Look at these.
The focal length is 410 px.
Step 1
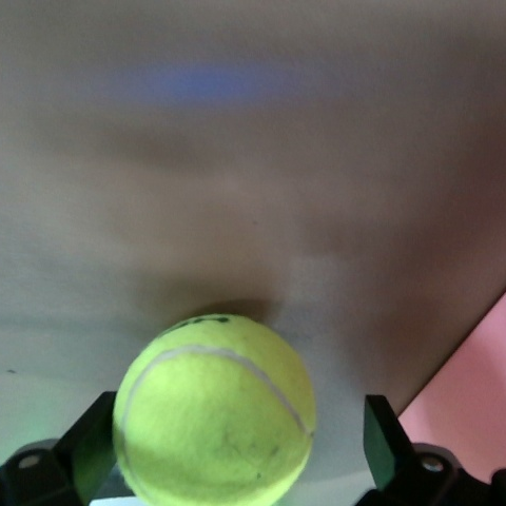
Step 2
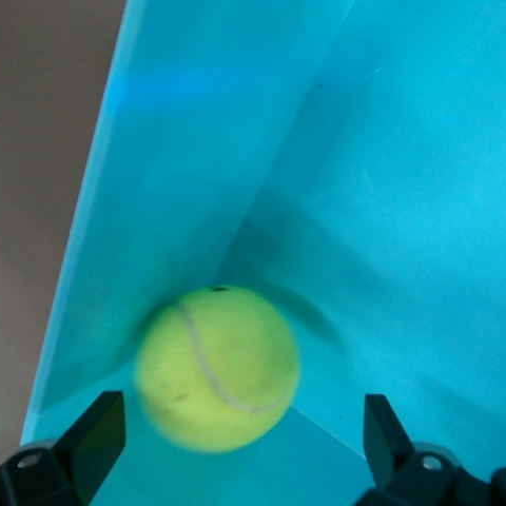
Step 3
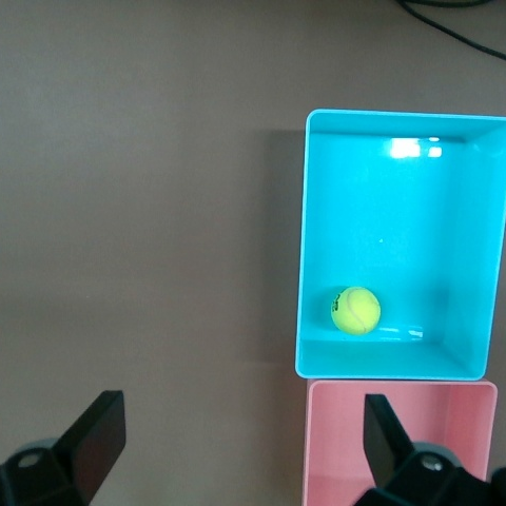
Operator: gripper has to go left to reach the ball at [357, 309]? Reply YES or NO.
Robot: NO
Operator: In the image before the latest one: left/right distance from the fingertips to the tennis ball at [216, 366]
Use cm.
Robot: left by 1.0 cm
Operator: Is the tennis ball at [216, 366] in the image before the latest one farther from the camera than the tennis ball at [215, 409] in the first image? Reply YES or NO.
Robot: YES
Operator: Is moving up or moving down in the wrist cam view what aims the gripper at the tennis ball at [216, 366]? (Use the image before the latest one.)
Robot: up
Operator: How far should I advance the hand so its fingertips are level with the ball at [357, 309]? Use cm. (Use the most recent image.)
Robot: 35.4 cm
